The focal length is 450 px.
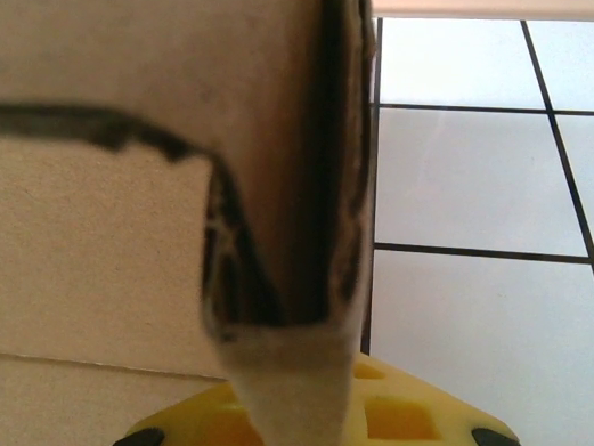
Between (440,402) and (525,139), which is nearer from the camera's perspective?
(440,402)

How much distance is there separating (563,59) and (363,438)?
0.30 meters

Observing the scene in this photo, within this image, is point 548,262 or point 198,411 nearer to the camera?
point 198,411

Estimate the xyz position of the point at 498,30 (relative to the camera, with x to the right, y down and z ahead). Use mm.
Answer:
(139, -133, 304)

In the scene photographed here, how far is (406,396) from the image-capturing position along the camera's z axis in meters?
0.07

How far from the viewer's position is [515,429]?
0.16m

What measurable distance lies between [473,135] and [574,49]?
112mm

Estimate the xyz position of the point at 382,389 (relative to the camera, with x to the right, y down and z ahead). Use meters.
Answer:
(0.014, 0.027, 0.074)

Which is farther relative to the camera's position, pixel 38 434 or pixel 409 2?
pixel 409 2

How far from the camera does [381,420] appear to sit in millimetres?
70

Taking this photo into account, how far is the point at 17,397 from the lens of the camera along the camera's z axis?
6.34 inches

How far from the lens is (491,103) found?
0.859ft

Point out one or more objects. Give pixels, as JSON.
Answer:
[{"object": "doubled-over side wall", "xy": [284, 165]}]

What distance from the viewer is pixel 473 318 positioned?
186 mm

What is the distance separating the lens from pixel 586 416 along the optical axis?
16.1cm

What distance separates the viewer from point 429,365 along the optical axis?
0.579 ft

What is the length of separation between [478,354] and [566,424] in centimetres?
3.7

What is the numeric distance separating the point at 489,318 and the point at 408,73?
16.7 cm
